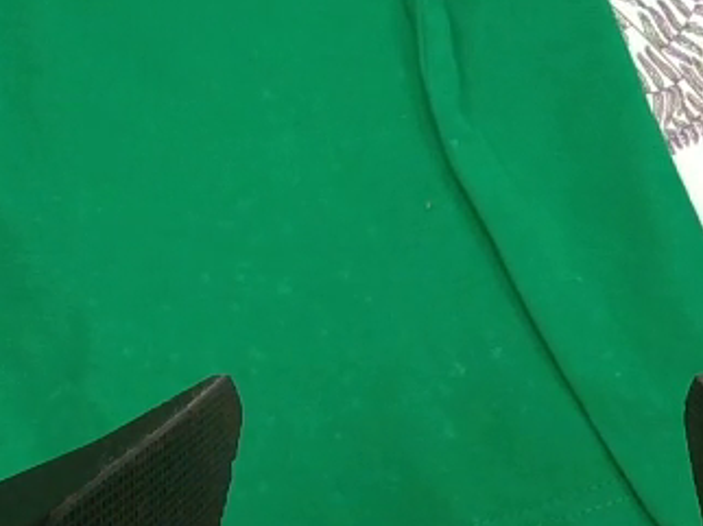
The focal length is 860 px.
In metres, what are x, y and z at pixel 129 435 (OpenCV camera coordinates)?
(-0.029, 0.023, 0.118)

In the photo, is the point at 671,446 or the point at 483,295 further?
the point at 483,295

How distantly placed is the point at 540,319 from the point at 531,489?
50mm

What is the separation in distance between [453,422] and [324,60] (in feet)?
0.416

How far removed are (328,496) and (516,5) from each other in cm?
16.8

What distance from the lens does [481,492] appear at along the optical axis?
249 millimetres

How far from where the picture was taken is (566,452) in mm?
246

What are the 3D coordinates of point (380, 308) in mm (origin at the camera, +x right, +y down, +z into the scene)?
(10, 14, 268)

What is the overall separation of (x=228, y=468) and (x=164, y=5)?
20.7 cm

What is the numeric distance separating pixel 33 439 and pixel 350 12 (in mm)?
170

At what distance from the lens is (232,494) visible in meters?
0.263

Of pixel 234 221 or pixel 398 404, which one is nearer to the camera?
pixel 398 404

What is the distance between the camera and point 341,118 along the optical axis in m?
0.285

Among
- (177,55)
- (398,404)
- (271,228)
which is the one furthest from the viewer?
(177,55)

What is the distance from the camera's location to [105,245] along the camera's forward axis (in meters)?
0.290

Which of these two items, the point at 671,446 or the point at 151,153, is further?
the point at 151,153

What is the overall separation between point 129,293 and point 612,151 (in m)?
0.159

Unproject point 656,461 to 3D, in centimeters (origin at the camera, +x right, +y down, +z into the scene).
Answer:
(8.8, 5.7, 23.7)

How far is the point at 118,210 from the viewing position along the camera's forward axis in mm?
292

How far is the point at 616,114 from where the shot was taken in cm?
26.6

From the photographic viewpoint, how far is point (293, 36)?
0.969 ft

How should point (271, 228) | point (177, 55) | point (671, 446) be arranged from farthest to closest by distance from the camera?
point (177, 55) → point (271, 228) → point (671, 446)

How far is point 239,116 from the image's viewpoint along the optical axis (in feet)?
0.958
